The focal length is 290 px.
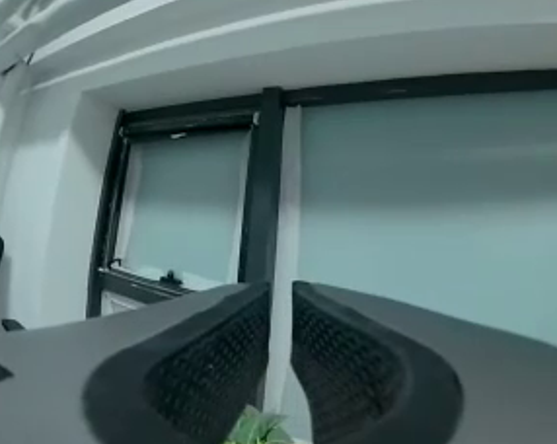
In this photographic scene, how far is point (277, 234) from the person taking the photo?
1125 mm

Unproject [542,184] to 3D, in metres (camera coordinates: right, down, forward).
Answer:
(0.888, -0.070, 0.794)

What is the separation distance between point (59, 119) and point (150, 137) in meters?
0.50

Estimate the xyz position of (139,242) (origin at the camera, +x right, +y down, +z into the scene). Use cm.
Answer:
(-68.4, 12.3, 142.1)

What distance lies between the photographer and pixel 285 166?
3.722 feet

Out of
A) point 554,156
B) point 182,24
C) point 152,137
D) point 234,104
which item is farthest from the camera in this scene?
point 152,137

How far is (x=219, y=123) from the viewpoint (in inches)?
46.76

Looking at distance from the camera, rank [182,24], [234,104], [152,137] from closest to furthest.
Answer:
[182,24], [234,104], [152,137]

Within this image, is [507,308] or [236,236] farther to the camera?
[236,236]

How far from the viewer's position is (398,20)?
2.180 feet

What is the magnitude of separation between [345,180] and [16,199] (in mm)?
1713

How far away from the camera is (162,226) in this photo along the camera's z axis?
4.483 ft

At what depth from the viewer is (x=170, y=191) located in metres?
1.36

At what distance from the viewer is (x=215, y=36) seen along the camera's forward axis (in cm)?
90.1

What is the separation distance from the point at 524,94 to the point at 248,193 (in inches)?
43.51

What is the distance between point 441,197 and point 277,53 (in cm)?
73.4

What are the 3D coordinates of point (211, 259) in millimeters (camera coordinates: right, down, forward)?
(-281, 165, 1263)

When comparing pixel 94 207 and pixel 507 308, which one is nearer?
pixel 507 308

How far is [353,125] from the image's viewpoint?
1046 millimetres

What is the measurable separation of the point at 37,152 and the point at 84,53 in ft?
1.93

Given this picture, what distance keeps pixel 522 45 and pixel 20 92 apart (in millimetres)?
2561

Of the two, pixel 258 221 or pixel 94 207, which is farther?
pixel 94 207

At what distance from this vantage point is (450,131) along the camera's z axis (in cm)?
91.2
